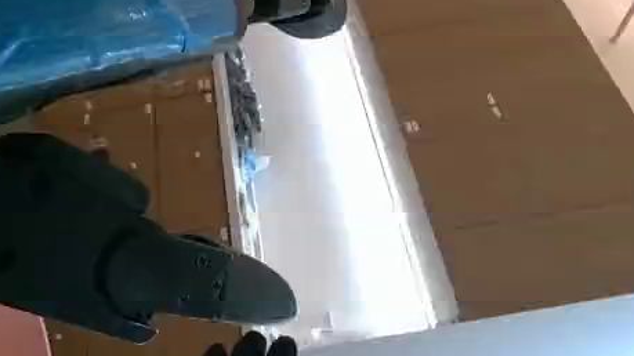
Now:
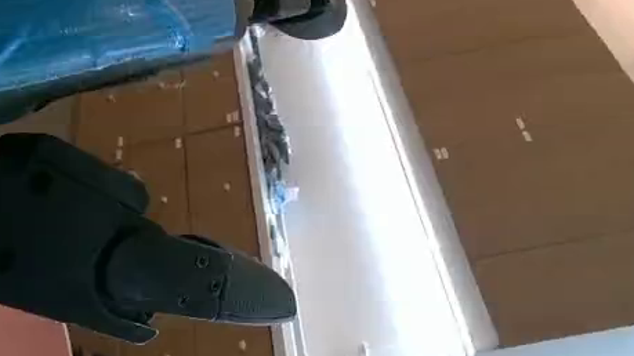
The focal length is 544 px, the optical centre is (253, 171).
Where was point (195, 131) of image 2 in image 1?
[165, 97]
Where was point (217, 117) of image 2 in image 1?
[189, 83]
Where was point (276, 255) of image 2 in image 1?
[246, 225]
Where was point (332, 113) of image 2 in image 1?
[305, 83]
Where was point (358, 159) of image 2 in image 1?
[330, 129]
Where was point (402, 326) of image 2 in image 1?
[367, 295]
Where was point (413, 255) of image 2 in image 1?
[381, 227]
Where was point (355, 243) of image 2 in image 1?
[324, 213]
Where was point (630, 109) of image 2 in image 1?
[597, 88]
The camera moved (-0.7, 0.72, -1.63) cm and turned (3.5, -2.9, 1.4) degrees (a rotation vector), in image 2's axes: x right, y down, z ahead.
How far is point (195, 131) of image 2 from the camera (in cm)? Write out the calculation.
In image 1: (165, 97)
Lens distortion: small
Without the rotation = (165, 97) rotated by (-3.5, 2.9, -1.4) degrees = (192, 133)
Parallax in x = 192 - 195 = -3 px, too small to triangulate
Estimated depth ≈ 233.9 cm
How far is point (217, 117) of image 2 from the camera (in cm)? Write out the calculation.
In image 1: (189, 83)
Lens distortion: small
Without the rotation = (189, 83) rotated by (-3.5, 2.9, -1.4) degrees = (215, 118)
Parallax in x = 215 - 217 = -2 px, too small to triangulate
Estimated depth ≈ 236.8 cm
